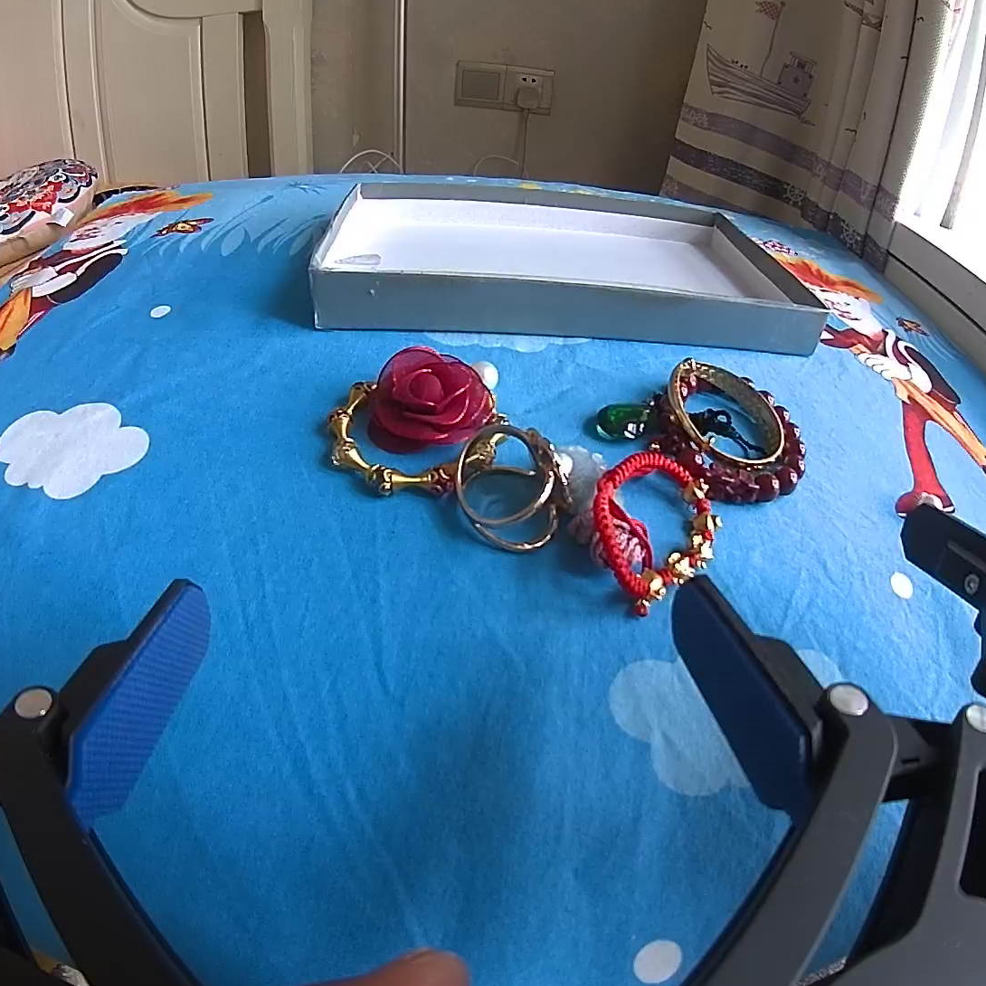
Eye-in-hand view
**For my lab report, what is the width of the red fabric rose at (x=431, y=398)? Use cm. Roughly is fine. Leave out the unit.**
4

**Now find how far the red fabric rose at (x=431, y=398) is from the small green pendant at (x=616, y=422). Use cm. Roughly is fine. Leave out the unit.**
8

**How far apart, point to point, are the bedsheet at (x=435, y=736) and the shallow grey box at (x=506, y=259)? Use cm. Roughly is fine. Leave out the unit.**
30

